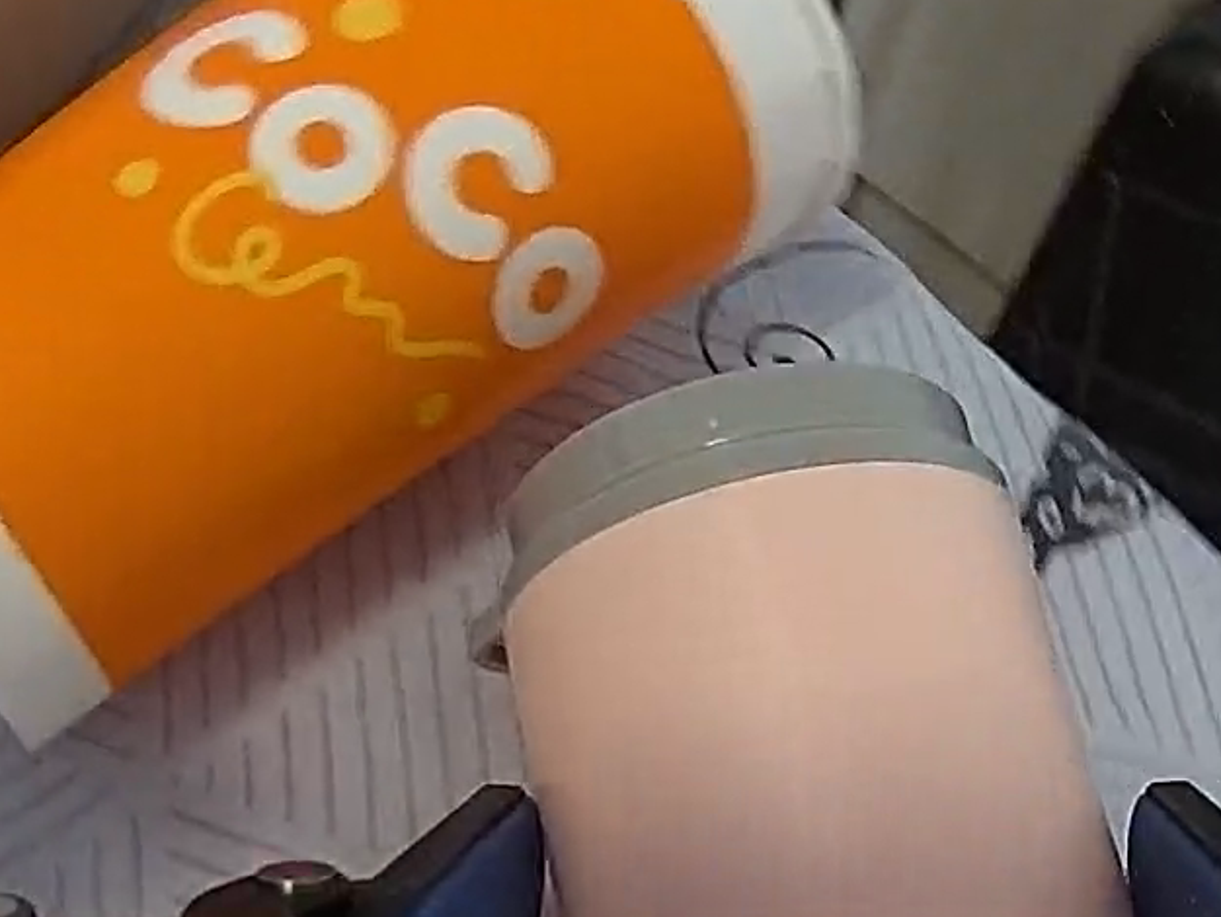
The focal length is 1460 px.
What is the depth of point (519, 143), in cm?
16.8
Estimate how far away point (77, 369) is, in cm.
14.2
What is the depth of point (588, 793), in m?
0.131
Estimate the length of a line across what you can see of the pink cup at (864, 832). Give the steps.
Actual size ~ 5.0 cm
Opposite edges: (561, 906), (1088, 779)
Size in the image = sqrt((1088 - 561)**2 + (906 - 779)**2) = 542 px
